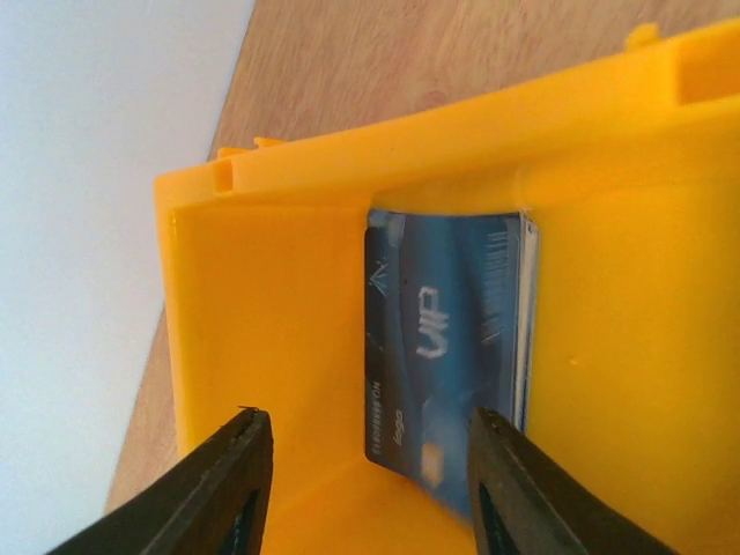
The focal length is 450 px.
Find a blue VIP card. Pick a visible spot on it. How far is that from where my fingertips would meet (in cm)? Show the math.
Where the fingertips would meet: pixel (369, 434), depth ≈ 9.5 cm
Blue VIP card: pixel (448, 278), depth ≈ 13.5 cm
Ahead = object depth - fingertip depth = 13.5 - 9.5 = 4.0 cm
Right of the fingertips ≈ 2.4 cm
Down from the fingertips ≈ -3.3 cm
Straight-line distance = sqrt(ahead^2 + right^2 + down^2) = sqrt(4.0^2 + 2.4^2 + (-3.3)^2) = 5.7 cm
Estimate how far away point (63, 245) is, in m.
0.229
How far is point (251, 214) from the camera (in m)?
0.128
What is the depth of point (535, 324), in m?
0.136
